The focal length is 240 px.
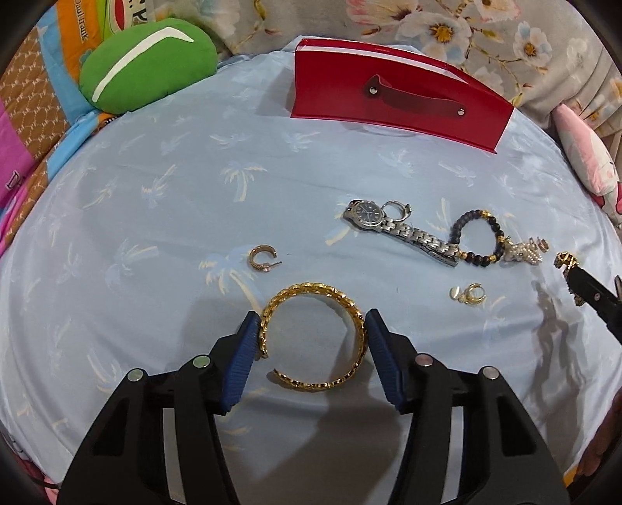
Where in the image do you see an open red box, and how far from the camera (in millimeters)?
(396,97), 215 millimeters

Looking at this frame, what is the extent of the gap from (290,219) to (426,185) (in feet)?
0.44

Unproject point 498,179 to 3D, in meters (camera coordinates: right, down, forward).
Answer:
(0.244, -0.095, 0.229)

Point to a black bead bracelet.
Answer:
(476, 237)

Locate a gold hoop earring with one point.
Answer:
(262, 258)

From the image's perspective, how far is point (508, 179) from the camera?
0.23 meters

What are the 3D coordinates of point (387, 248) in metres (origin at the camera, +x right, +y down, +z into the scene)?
(0.052, -0.003, 0.157)

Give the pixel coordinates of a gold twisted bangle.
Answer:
[315,333]

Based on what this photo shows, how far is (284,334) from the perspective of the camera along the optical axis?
122 millimetres

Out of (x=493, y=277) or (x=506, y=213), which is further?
(x=506, y=213)

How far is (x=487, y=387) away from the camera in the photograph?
0.05 metres

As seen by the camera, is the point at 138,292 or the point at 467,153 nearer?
the point at 138,292

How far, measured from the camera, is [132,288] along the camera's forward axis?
13.0 cm

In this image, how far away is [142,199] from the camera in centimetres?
17.9

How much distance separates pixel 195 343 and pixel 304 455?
8.4cm

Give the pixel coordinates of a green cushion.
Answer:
(147,64)

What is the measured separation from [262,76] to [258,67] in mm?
58

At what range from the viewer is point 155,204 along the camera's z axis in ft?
0.58

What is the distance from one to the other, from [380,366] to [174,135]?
1.090 feet

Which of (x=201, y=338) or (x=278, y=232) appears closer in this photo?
(x=201, y=338)

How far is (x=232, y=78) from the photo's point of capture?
0.38m

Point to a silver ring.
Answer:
(396,209)

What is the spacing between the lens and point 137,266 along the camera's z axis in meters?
0.14
